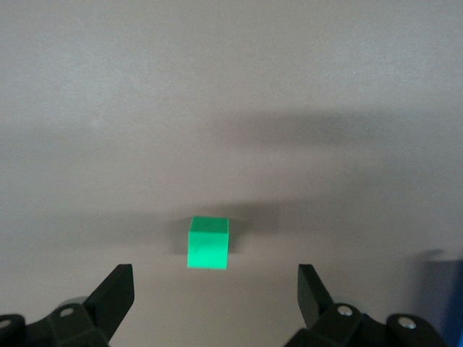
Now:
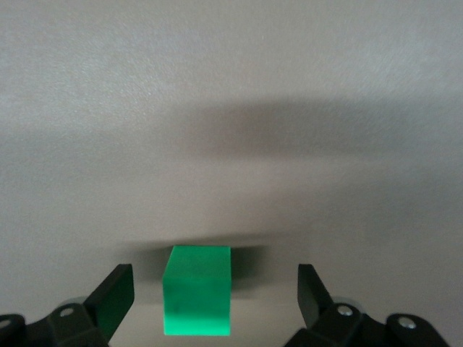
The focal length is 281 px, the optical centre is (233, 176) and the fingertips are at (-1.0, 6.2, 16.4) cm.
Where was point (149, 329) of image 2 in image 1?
[174, 265]
